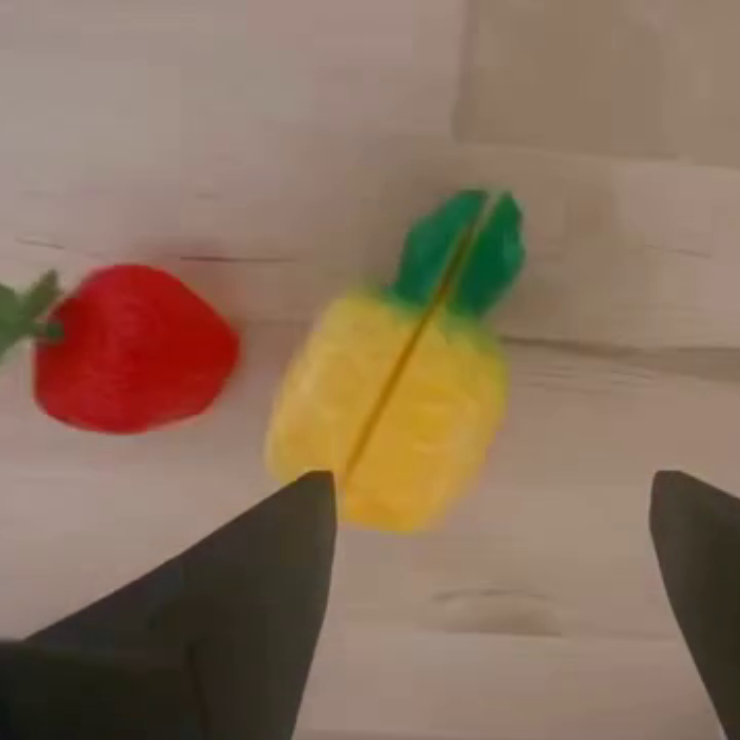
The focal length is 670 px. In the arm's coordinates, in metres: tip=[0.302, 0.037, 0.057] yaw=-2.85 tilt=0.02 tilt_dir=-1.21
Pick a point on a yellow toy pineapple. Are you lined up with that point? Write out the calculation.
Yellow toy pineapple: pixel (392, 390)
Spot straight below the gripper: (489, 411)
Error right in the image ≈ -0.020 m
Error up in the image ≈ 0.006 m
Image right, in the arm's axes = (cos(yaw), sin(yaw)) = (cos(-2.85), sin(-2.85)) = (-0.958, -0.287)
Image up, in the arm's axes = (-sin(yaw), cos(yaw)) = (0.287, -0.958)
Move = error right * image right + error up * image up = -0.020 * (-0.958, -0.287) + 0.006 * (0.287, -0.958) = (0.021, 0.000) m
Target = tip + move = (0.302, 0.037) + (0.021, 0.000) = (0.323, 0.037) m
Distance to move = sqrt(0.021^2 + 0.000^2) = 0.021 m
Lined up (within 0.02 m)? 0.021 >= 0.02, so no
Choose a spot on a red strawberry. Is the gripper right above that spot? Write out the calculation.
Red strawberry: pixel (135, 340)
Spot straight below the gripper: (489, 411)
Error right in the image ≈ -0.075 m
Error up in the image ≈ 0.014 m
Image right, in the arm's axes = (cos(yaw), sin(yaw)) = (cos(-2.85), sin(-2.85)) = (-0.958, -0.287)
Image up, in the arm's axes = (-sin(yaw), cos(yaw)) = (0.287, -0.958)
Move = error right * image right + error up * image up = -0.075 * (-0.958, -0.287) + 0.014 * (0.287, -0.958) = (0.076, 0.008) m
Target = tip + move = (0.302, 0.037) + (0.076, 0.008) = (0.378, 0.045) m
Distance to move = sqrt(0.076^2 + 0.008^2) = 0.076 m
Lined up (within 0.02 m)? 0.076 >= 0.02, so no
